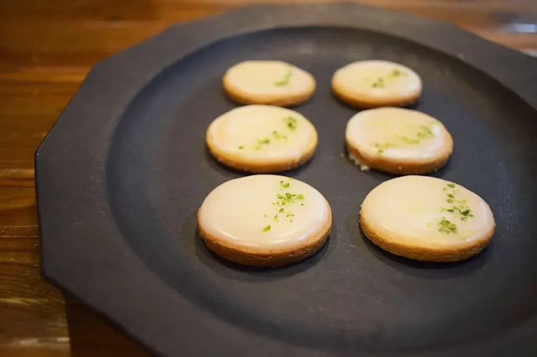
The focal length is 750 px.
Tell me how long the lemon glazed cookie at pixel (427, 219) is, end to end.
about 5.5 cm

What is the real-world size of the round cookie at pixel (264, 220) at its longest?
about 5.5 cm

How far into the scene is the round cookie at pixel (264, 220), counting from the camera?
about 30.7 cm

